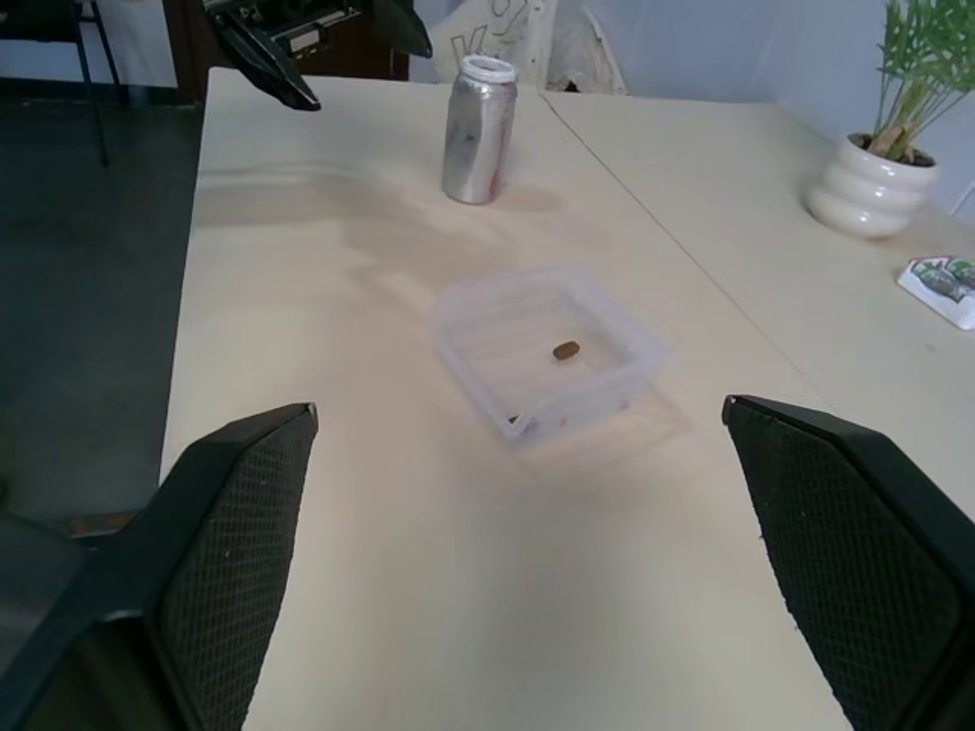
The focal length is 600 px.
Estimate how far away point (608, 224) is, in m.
0.534
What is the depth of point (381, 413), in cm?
32.8
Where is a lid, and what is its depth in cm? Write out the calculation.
Position in the image: (489, 69)
Edges: (461, 63), (515, 76)
Apparent size = √((515 − 461)² + (76 − 63)²) = 56 px
Physical size ≈ 4.2 cm
Distance = focal length × physical size / apparent size = 600 × 4.2 / 56 = 45.0 cm
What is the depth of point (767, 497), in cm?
9.0
